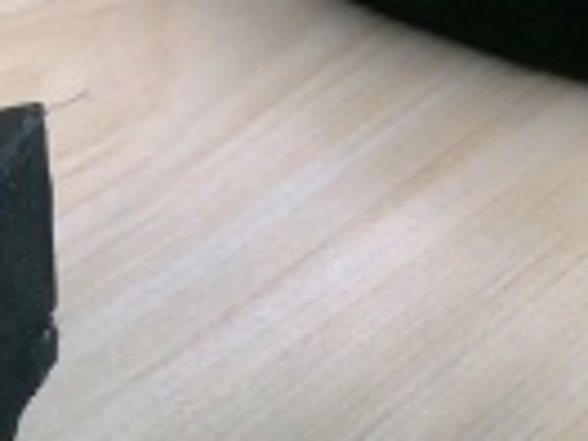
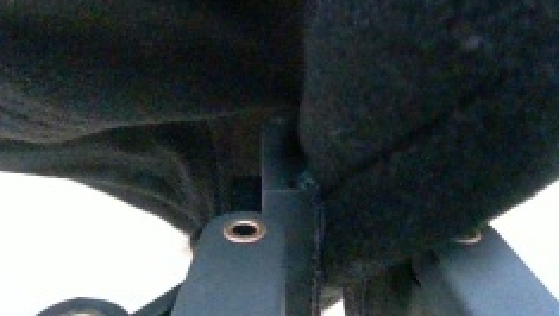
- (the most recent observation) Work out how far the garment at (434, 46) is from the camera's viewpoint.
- About 6 cm.
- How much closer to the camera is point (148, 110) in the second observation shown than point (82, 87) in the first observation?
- 9 cm.
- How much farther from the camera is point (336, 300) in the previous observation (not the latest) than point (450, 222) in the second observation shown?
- 9 cm.
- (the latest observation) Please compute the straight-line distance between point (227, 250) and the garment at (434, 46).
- About 4 cm.
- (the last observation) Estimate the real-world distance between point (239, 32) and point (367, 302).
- About 5 cm.
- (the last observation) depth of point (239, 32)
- About 8 cm.
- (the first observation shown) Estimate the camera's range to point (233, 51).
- About 19 cm.
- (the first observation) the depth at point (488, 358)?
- About 16 cm.
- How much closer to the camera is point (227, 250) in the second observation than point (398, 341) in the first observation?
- 9 cm.
